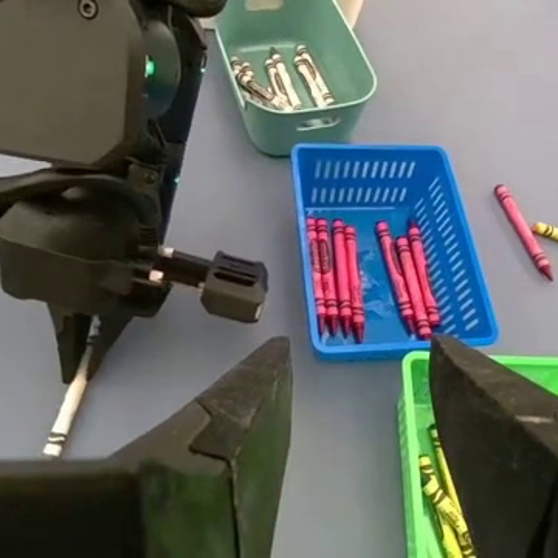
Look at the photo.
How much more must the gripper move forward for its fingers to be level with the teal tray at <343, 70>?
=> 14.5 in
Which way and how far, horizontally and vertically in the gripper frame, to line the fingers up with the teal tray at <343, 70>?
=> right 0.5 in, up 2.8 in
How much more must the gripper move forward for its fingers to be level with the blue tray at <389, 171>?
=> 11.0 in
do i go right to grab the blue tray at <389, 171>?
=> yes
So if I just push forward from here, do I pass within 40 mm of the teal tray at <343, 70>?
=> no
